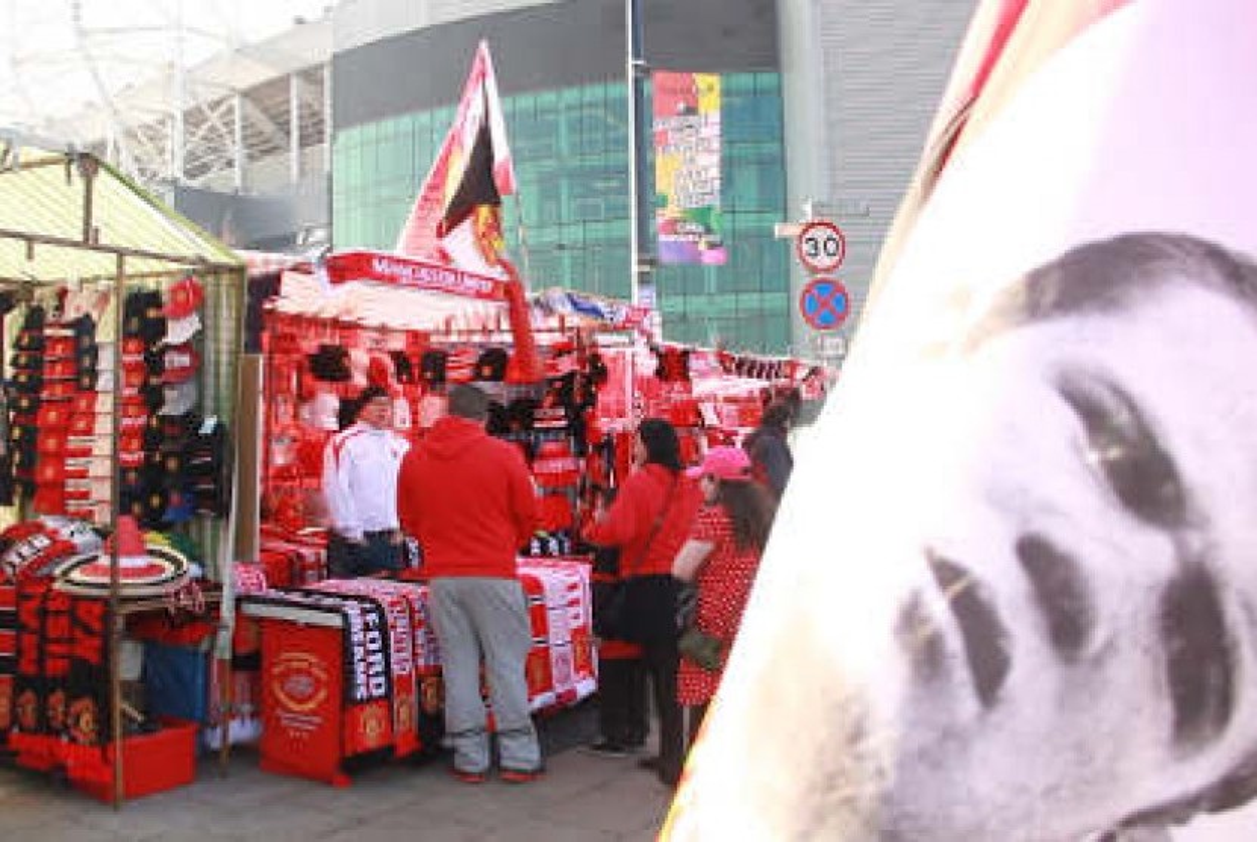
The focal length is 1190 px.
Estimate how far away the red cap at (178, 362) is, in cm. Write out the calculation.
Opposite edges: (181, 343), (181, 383)
Physical size ≈ 19.2 cm
Size in pixels = 383 - 343 = 40 px
Depth = focal length * physical size / size in pixels = 1190 * 19.2 / 40 = 571.2 cm
